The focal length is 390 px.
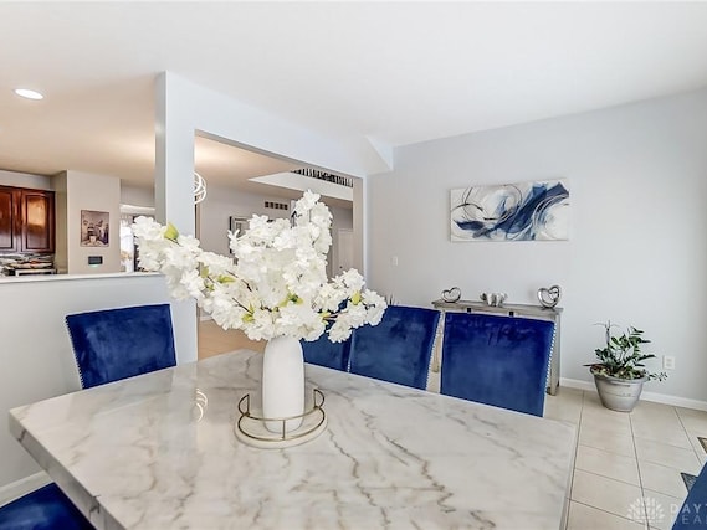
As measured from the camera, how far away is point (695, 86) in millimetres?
2891

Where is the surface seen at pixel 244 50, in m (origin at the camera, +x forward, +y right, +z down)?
(2.42, -0.66, -1.31)

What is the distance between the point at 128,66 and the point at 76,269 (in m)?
4.47

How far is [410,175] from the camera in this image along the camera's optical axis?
4.55 metres

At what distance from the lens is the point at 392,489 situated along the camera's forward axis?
0.88m

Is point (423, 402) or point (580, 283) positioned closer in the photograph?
point (423, 402)

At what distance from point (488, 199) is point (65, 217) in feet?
19.5

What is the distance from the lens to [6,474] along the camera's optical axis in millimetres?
2037

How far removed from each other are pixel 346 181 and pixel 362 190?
3089 millimetres

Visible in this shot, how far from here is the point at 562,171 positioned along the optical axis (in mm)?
3583

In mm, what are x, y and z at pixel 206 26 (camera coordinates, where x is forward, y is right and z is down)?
(2178, -799, -1307)

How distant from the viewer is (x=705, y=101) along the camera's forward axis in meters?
2.94

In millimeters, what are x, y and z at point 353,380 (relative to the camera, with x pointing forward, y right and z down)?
(1601, 2, 471)

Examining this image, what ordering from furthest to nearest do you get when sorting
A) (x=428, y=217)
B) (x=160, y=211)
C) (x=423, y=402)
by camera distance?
1. (x=428, y=217)
2. (x=160, y=211)
3. (x=423, y=402)

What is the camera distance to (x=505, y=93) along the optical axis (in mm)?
3060

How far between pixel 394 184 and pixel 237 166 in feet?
7.13

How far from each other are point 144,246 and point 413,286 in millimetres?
3699

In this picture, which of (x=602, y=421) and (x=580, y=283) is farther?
(x=580, y=283)

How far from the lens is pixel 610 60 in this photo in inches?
98.4

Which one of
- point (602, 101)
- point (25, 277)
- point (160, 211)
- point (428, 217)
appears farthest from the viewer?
point (428, 217)

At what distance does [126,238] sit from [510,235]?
648cm

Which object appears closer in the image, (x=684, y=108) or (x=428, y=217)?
(x=684, y=108)

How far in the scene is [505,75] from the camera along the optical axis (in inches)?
107
